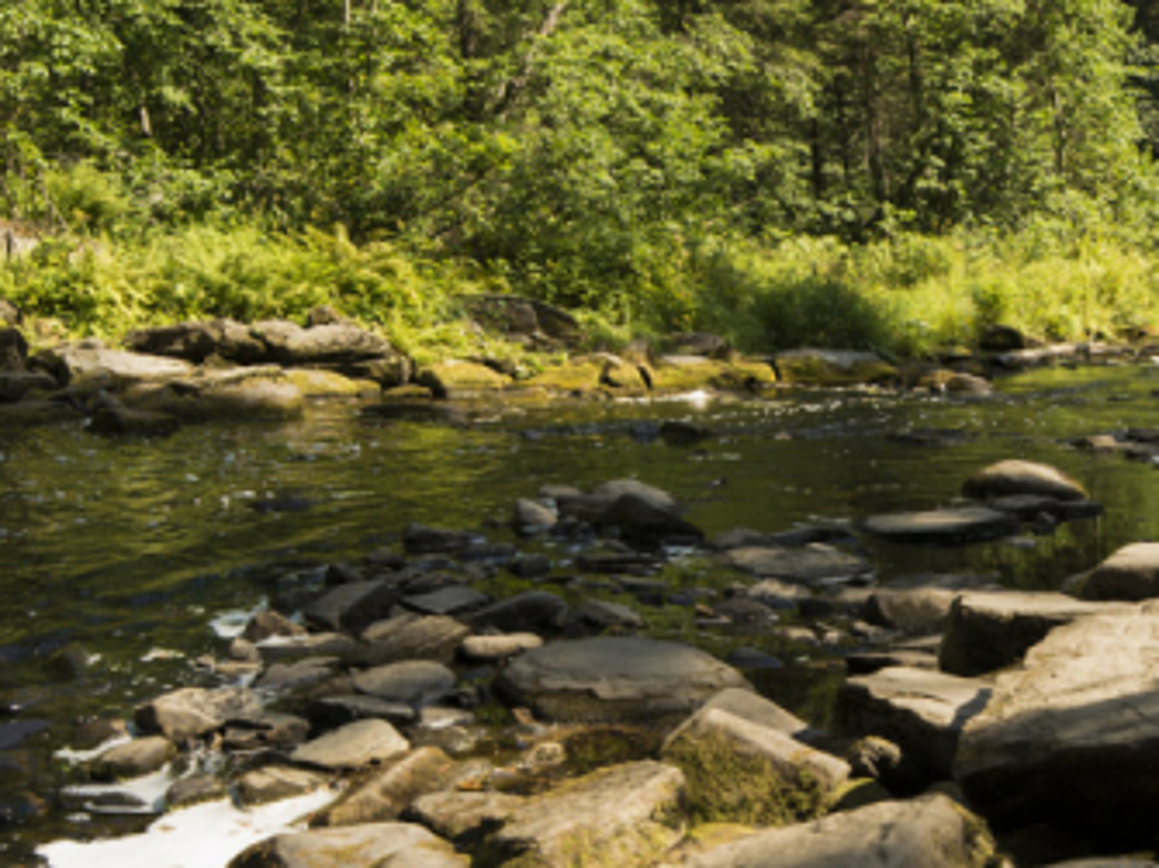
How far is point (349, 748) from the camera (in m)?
4.422
